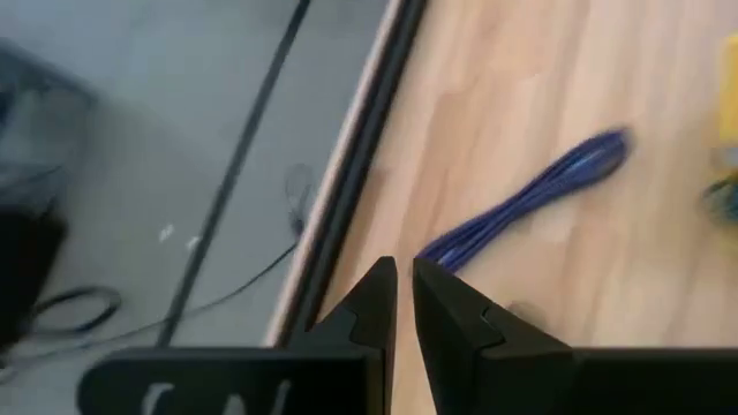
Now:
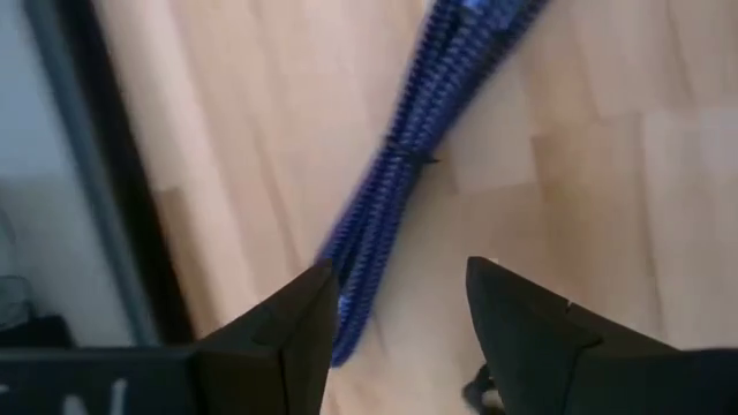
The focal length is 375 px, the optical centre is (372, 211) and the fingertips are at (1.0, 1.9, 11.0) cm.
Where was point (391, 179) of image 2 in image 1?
[503, 215]
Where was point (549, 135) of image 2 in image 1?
[580, 228]
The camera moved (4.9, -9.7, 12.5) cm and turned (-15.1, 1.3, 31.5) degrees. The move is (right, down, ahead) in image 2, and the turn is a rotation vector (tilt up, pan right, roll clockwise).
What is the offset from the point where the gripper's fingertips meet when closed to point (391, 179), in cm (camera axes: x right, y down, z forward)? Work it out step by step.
In image 1: (503, 215)
Lens distortion: small
Without the rotation = (503, 215) rotated by (15.1, -1.3, -31.5) degrees = (456, 48)
Parallax in y = 48 - 179 = -131 px
Pixels from centre = 48 - 211 = -163 px
Depth = (focal length * move down - pixels from centre * move ahead) / parallax = (375 * (-9.7) - (-163) * 12.5) / (-131) = (-3637.5 - (-2037.5)) / (-131) = -1600 / (-131) = 12.2 cm
Right of the camera = (x - centre x) * depth / focal length = (391 - 372) * 12.2 / 375 = 0.6 cm
Down from the camera = (y - centre y) * depth / focal length = (179 - 211) * 12.2 / 375 = -1.0 cm
Offset = (right, down, depth) - fingertips = (0.6, -1.0, 12.2) - (1.0, 1.9, 11.0) = (-0.4, -2.9, 1.2) cm
Between the fingers? no
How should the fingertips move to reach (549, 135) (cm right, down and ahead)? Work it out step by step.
In image 1: (580, 228)
Lens distortion: small
Without the rotation = (580, 228) rotated by (15.1, -1.3, -31.5) degrees = (532, 17)
Parallax in y = 17 - 135 = -118 px
Pixels from centre = 17 - 211 = -194 px
Depth = (focal length * move down - pixels from centre * move ahead) / parallax = (375 * (-9.7) - (-194) * 12.5) / (-118) = (-3637.5 - (-2425)) / (-118) = -1212.5 / (-118) = 10.3 cm
Right of the camera = (x - centre x) * depth / focal length = (549 - 372) * 10.3 / 375 = 4.9 cm
Down from the camera = (y - centre y) * depth / focal length = (135 - 211) * 10.3 / 375 = -2.1 cm
Offset = (right, down, depth) - fingertips = (4.9, -2.1, 10.3) - (1.0, 1.9, 11.0) = (3.9, -4.0, -0.7) cm
Between the fingers? no
